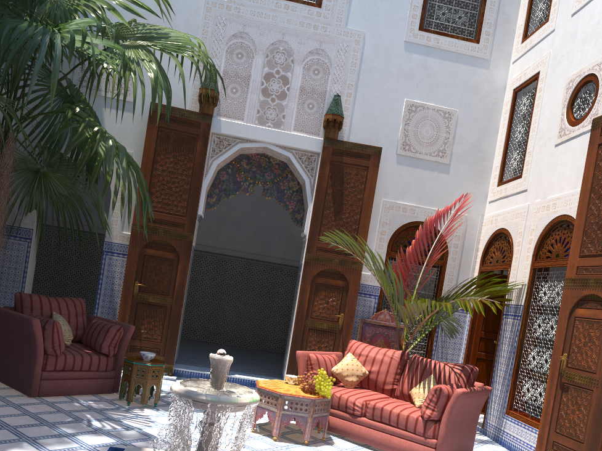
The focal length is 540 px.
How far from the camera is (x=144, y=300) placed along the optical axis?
16.5ft

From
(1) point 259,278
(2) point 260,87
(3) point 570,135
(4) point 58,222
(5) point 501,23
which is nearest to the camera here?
(3) point 570,135

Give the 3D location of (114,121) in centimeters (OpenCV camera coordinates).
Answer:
(-175, -97, 528)

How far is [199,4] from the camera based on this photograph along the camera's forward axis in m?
5.50

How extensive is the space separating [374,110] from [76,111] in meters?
2.93

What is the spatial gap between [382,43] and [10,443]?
4.80 m

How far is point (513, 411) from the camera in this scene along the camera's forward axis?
14.2 feet

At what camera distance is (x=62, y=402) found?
11.4ft

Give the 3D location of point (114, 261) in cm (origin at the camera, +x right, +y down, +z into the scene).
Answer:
(-177, 34, 512)

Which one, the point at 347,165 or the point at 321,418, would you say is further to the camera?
the point at 347,165

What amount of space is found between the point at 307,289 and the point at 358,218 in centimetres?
86

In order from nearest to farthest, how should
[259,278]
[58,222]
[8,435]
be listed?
[8,435]
[58,222]
[259,278]

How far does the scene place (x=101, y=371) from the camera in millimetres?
3846

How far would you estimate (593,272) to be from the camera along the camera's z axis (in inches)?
141

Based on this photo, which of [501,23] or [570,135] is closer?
[570,135]

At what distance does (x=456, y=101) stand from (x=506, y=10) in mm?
1067

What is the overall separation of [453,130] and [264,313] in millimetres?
3826

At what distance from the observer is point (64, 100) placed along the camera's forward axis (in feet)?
15.7

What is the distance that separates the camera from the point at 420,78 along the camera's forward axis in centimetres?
570

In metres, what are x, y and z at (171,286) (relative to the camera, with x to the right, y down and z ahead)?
(-1.23, 0.58, 5.09)

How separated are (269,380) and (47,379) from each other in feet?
4.99

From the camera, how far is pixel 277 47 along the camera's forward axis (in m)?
5.55

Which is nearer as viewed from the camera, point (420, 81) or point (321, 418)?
point (321, 418)
